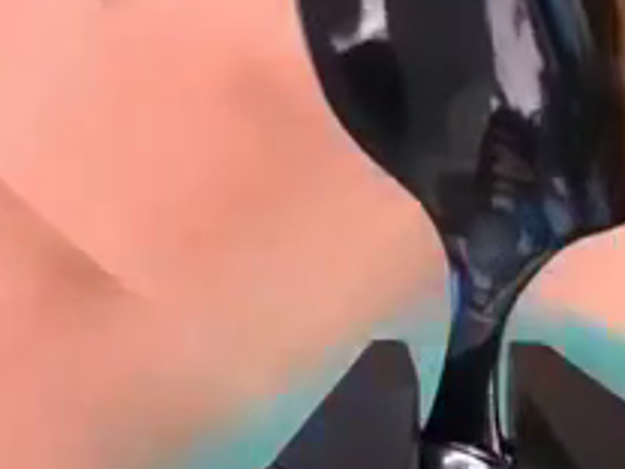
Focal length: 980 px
What's the depth to point x=19, y=305? Report lengths in inches. Round it. Just the number.
Answer:
8
depth from camera for point x=25, y=305
Report lengths in inches. Round it. Just the number.
Answer:
8
What's the camera depth reading for point x=148, y=214? Report lengths in inches. Round it. Just the number.
Answer:
8
Point x=106, y=359 is further than point x=374, y=356 by how much? Report lengths in inches. Round it. Just the number.
Answer:
4
please estimate depth for point x=416, y=281
Report lengths in inches. Round it. Just the number.
Answer:
8
Is point x=335, y=329 more distant from the camera than 6 inches? True or false?
Answer:
True
